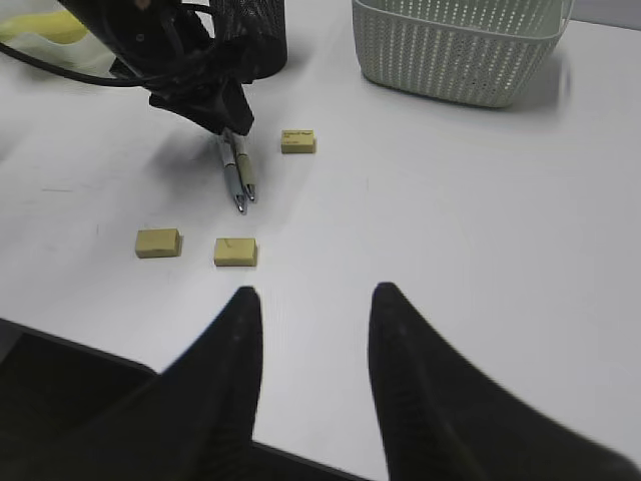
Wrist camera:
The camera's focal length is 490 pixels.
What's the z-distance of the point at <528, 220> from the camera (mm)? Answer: around 413 millimetres
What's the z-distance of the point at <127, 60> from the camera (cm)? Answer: around 31.6 centimetres
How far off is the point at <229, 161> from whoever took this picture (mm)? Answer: around 443 millimetres
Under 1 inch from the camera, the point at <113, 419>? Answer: no
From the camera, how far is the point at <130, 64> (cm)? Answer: around 32.1 centimetres
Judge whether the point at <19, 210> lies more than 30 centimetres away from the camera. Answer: yes
